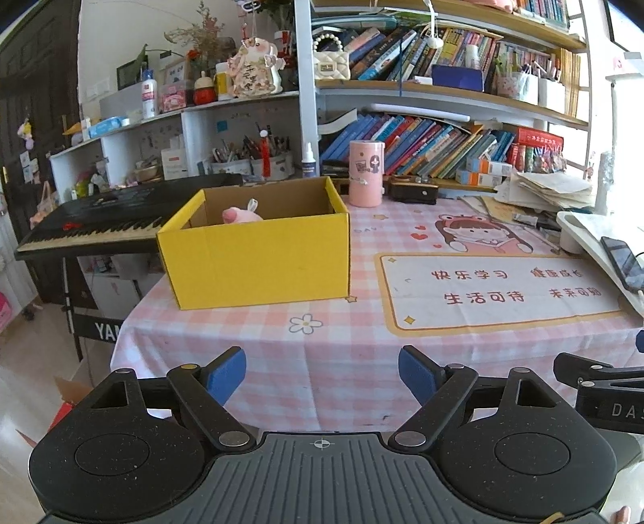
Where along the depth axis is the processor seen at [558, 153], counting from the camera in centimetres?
Not in view.
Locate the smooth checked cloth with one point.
[342, 355]
